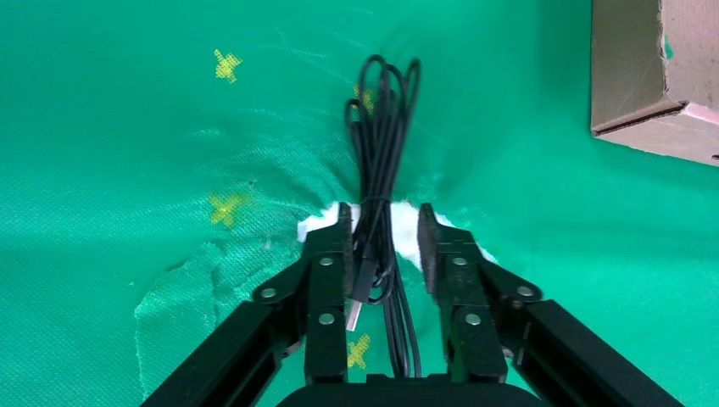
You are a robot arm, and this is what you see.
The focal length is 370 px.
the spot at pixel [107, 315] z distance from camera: 169 millimeters
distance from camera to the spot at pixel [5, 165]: 160 millimeters
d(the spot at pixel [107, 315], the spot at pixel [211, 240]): 57 millimeters
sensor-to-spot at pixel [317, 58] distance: 196 millimeters
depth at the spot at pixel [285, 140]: 188 millimeters
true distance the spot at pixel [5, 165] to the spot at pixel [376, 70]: 178 millimeters
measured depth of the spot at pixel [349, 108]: 193 millimeters
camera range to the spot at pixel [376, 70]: 202 millimeters
